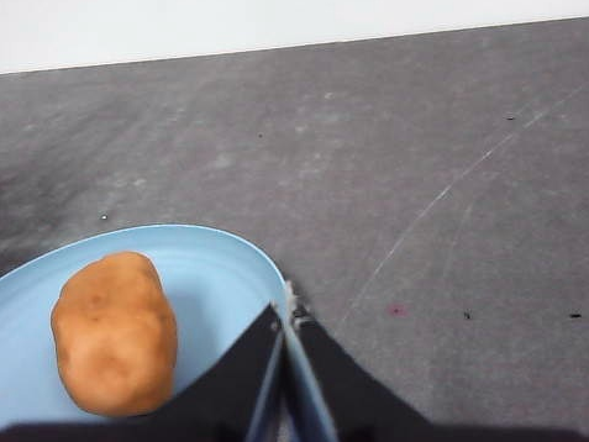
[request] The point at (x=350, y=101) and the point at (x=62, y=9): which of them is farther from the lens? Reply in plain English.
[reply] It's the point at (x=62, y=9).
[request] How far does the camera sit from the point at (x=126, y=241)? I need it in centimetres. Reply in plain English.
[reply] The point at (x=126, y=241) sits about 37 cm away.
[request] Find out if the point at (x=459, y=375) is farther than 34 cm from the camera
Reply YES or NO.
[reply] NO.
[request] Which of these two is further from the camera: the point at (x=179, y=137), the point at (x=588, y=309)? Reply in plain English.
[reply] Farther: the point at (x=179, y=137)
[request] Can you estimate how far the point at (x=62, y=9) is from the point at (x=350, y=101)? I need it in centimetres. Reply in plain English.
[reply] About 48 cm, straight-line.
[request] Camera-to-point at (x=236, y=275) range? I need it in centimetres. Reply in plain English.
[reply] 34 cm.
